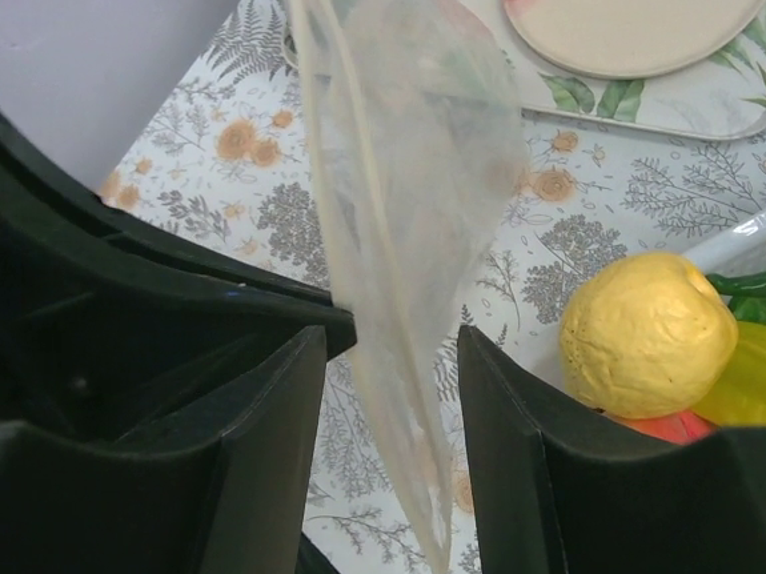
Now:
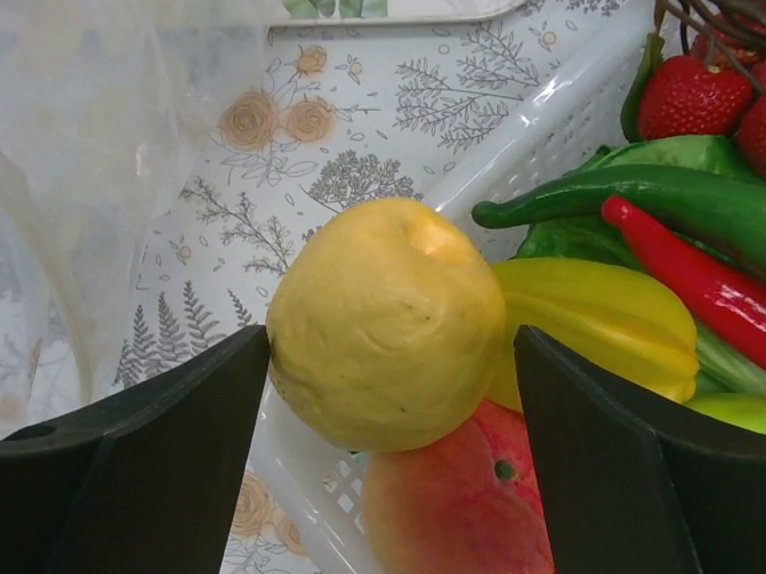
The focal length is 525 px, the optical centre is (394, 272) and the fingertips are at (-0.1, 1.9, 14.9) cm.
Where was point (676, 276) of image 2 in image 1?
out of view
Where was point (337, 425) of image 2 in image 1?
[618, 383]
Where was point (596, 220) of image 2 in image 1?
out of view
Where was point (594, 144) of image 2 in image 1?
out of view
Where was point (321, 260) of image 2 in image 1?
[633, 278]
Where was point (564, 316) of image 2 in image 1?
out of view
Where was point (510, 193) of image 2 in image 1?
[729, 273]
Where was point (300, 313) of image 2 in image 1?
[616, 307]
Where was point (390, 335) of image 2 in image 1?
[679, 332]
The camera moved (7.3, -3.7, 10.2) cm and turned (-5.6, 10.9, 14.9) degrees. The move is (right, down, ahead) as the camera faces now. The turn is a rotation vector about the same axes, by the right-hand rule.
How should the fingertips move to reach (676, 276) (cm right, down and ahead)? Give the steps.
Match in image 1: out of view, so can't triangulate
Depth ~ 17.3 cm
Right of the camera = (x - centre x) * depth / focal length = (676 - 394) * 17.3 / 525 = 9.3 cm
Down from the camera = (y - centre y) * depth / focal length = (276 - 272) * 17.3 / 525 = 0.1 cm
Offset = (right, down, depth) - fingertips = (9.3, 0.1, 17.3) - (-0.1, 1.9, 14.9) = (9.4, -1.8, 2.4) cm
If I closed now, would that point be between the fingertips? no
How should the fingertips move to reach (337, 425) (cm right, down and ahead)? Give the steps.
Match in image 1: (618, 383)
Lens distortion: small
With the camera's turn undone = (618, 383) rotated by (5.6, -10.9, -14.9) degrees = (520, 281)
Shift in x = 520 - 337 = 183 px
Pixels from centre = 520 - 394 = 126 px
Depth = (focal length * move right - pixels from centre * move ahead) / shift = (525 * 7.3 - 126 * 10.2) / 183 = (3832.5 - 1285.2) / 183 = 2547.3 / 183 = 13.9 cm
Right of the camera = (x - centre x) * depth / focal length = (337 - 394) * 13.9 / 525 = -1.5 cm
Down from the camera = (y - centre y) * depth / focal length = (425 - 272) * 13.9 / 525 = 4.1 cm
Offset = (right, down, depth) - fingertips = (-1.5, 4.1, 13.9) - (-0.1, 1.9, 14.9) = (-1.4, 2.2, -1.0) cm
If I closed now, would that point be between the fingertips? yes
